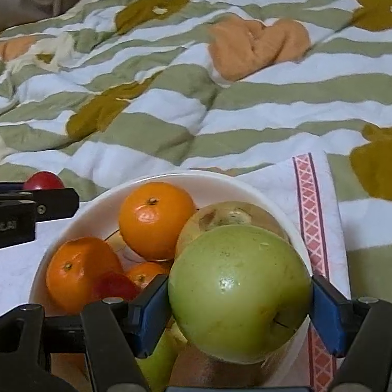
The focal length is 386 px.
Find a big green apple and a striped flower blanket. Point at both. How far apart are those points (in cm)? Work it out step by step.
Big green apple: pixel (240, 293), depth ≈ 11.3 cm
Striped flower blanket: pixel (232, 107), depth ≈ 70.7 cm
Difference in the image plane ≈ 18.8 cm
Depth difference = 70.7 - 11.3 = 59.4 cm
Total distance = sqrt(difference in the image plane^2 + depth difference^2) = sqrt(18.8^2 + 59.4^2) = 62.3 cm
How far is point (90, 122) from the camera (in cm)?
70.2
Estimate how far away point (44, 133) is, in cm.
71.4
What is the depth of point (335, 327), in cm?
10.3
